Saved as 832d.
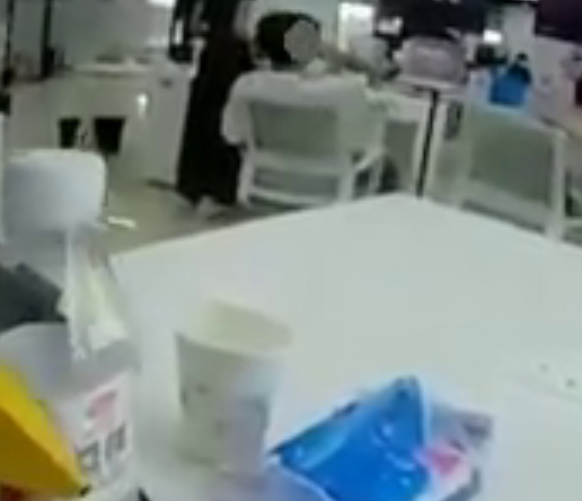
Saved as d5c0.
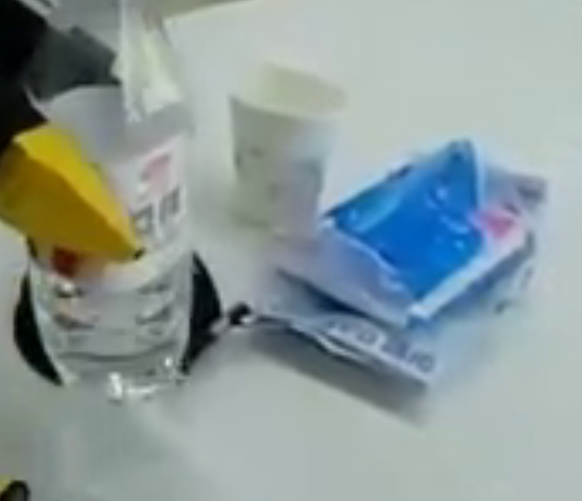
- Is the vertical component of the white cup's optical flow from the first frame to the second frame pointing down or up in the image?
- Up
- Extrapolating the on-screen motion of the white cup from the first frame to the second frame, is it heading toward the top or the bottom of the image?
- The top
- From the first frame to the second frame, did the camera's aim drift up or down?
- Down
